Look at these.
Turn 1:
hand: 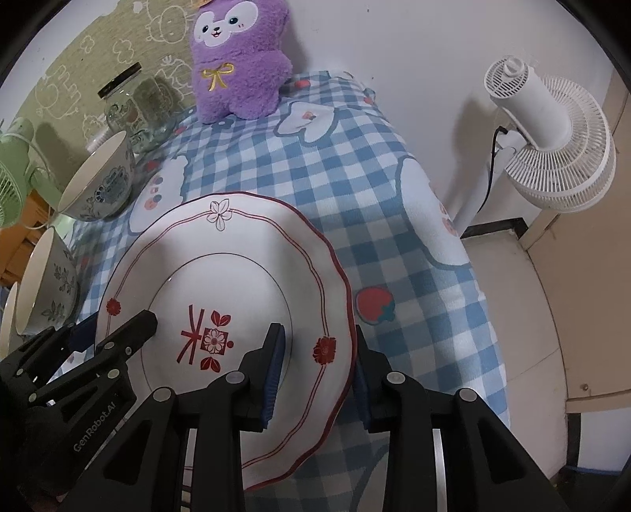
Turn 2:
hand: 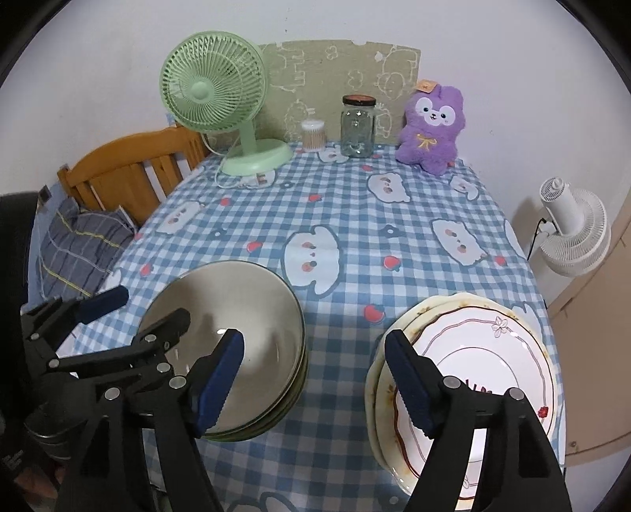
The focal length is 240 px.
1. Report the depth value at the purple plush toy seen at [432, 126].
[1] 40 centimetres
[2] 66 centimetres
1
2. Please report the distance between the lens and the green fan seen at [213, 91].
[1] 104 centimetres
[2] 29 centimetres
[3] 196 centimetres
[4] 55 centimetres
2
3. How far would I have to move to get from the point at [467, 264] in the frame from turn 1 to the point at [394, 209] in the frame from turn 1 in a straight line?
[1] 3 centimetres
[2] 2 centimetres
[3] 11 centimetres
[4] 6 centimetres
4
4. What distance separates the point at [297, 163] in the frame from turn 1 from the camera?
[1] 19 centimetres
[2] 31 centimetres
1
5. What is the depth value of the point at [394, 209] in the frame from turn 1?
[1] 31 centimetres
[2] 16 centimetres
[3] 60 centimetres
2
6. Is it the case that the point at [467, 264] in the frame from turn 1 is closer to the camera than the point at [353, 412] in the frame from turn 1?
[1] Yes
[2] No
2
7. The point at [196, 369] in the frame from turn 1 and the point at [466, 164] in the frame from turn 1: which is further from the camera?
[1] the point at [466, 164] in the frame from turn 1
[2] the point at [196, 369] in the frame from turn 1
1
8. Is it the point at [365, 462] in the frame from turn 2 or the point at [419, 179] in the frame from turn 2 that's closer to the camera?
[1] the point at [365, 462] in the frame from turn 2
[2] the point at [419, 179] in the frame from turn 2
1
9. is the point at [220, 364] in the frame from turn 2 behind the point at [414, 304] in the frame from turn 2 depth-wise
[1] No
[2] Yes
1
